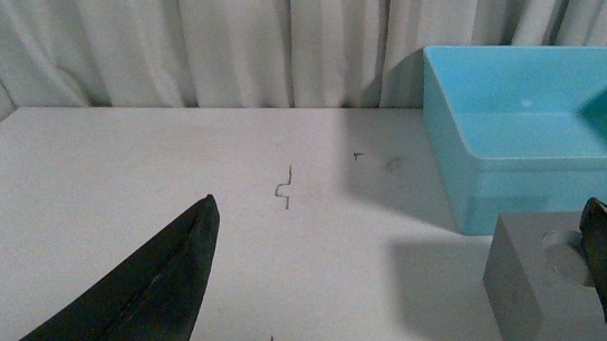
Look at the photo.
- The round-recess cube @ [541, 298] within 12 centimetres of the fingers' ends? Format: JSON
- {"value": false}
